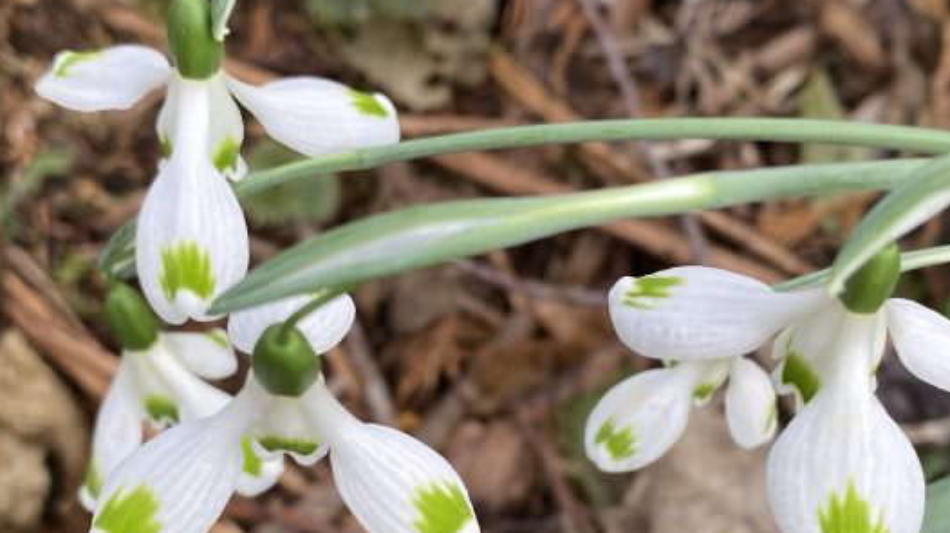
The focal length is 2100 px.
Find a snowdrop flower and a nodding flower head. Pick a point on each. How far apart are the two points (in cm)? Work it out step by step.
Snowdrop flower: at (291, 427), depth ≈ 24.1 cm
Nodding flower head: at (206, 149), depth ≈ 24.8 cm
Gap across the image ≈ 3.4 cm
Depth gap = 24.8 - 24.1 = 0.7 cm
Straight-line distance = √(gap across the image² + depth gap²) = √(3.4² + 0.7²) = 3.5 cm
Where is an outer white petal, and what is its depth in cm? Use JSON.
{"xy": [847, 476], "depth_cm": 22.8}
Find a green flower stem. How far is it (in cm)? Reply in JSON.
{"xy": [614, 134], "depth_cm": 24.5}
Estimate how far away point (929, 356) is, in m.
0.246
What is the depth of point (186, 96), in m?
0.250
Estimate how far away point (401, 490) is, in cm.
23.5
